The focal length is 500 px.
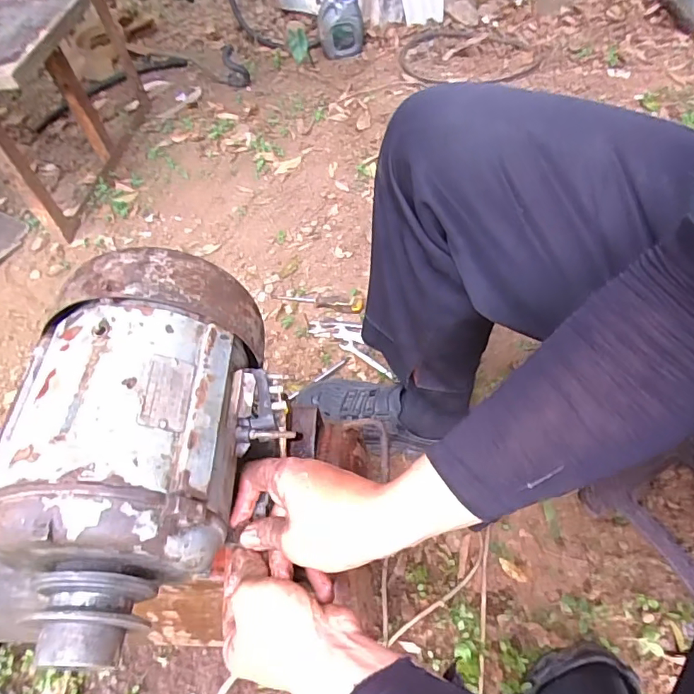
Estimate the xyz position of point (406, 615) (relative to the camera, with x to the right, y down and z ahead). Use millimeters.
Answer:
(79, 359, 673)

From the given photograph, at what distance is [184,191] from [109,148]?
23.0 cm

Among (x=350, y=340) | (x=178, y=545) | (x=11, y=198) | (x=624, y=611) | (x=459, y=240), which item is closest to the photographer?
(x=178, y=545)

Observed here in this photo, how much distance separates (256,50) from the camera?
59.20 inches

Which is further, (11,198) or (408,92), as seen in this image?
(408,92)

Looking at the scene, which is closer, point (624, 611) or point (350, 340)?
point (624, 611)

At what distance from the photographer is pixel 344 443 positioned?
20.62 inches

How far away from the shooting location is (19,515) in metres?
0.280

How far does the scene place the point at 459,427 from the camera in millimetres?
338

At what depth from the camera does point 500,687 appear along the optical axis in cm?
61.0

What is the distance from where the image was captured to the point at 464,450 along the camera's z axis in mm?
329

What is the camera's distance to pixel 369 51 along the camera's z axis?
1.463 metres

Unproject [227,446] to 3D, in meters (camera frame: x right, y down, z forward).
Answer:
(-0.086, 0.071, 0.362)

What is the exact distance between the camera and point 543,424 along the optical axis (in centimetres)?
31.2

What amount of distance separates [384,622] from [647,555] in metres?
0.371

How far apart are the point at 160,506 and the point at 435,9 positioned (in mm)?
1761

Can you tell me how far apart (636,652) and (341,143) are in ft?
3.794

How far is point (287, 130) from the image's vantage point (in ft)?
4.256

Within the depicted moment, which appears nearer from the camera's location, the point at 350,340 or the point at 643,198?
the point at 643,198

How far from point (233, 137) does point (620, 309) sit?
119.0cm

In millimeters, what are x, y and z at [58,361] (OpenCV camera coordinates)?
(-192, 10, 335)

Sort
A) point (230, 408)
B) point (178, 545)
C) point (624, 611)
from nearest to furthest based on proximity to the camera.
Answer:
1. point (178, 545)
2. point (230, 408)
3. point (624, 611)

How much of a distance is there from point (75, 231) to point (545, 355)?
1108 mm
